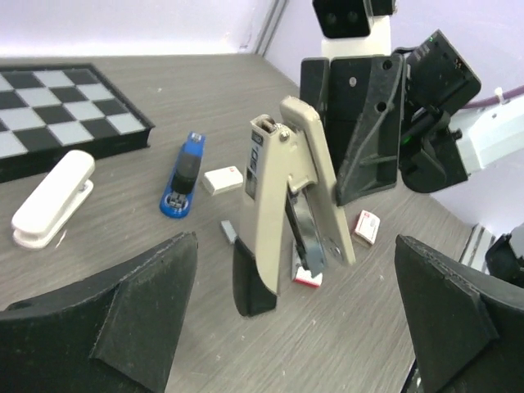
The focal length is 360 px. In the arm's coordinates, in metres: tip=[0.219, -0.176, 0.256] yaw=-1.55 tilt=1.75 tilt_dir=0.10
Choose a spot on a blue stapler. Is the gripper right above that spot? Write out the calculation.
Blue stapler: pixel (183, 176)
Going straight down, the gripper lands: below the image
Gap right in the image ≈ -0.064 m
Gap up in the image ≈ 0.235 m
Image right, in the arm's axes = (cos(yaw), sin(yaw)) = (cos(-1.55), sin(-1.55)) = (0.021, -1.000)
Image up, in the arm's axes = (-sin(yaw), cos(yaw)) = (1.000, 0.021)
Move = gap right · image right + gap up · image up = -0.064 · (0.021, -1.000) + 0.235 · (1.000, 0.021) = (0.234, 0.069) m
New position = tip + move = (0.219, -0.176) + (0.234, 0.069) = (0.453, -0.107) m
Distance to move = √(0.234² + 0.069²) = 0.244 m
Lined up (within 0.02 m)? 0.244 ≥ 0.02, so no
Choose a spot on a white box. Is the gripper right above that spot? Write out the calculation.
White box: pixel (223, 180)
Going straight down, the gripper lands: below the image
Gap right in the image ≈ -0.016 m
Gap up in the image ≈ 0.309 m
Image right, in the arm's axes = (cos(yaw), sin(yaw)) = (cos(-1.55), sin(-1.55)) = (0.021, -1.000)
Image up, in the arm's axes = (-sin(yaw), cos(yaw)) = (1.000, 0.021)
Move = gap right · image right + gap up · image up = -0.016 · (0.021, -1.000) + 0.309 · (1.000, 0.021) = (0.309, 0.022) m
New position = tip + move = (0.219, -0.176) + (0.309, 0.022) = (0.528, -0.154) m
Distance to move = √(0.309² + 0.022²) = 0.310 m
Lined up (within 0.02 m)? 0.310 ≥ 0.02, so no
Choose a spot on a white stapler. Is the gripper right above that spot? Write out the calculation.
White stapler: pixel (53, 196)
Going straight down, the gripper lands: below the image
Gap right in the image ≈ -0.170 m
Gap up in the image ≈ 0.163 m
Image right, in the arm's axes = (cos(yaw), sin(yaw)) = (cos(-1.55), sin(-1.55)) = (0.021, -1.000)
Image up, in the arm's axes = (-sin(yaw), cos(yaw)) = (1.000, 0.021)
Move = gap right · image right + gap up · image up = -0.170 · (0.021, -1.000) + 0.163 · (1.000, 0.021) = (0.159, 0.173) m
New position = tip + move = (0.219, -0.176) + (0.159, 0.173) = (0.378, -0.003) m
Distance to move = √(0.159² + 0.173²) = 0.235 m
Lined up (within 0.02 m)? 0.235 ≥ 0.02, so no
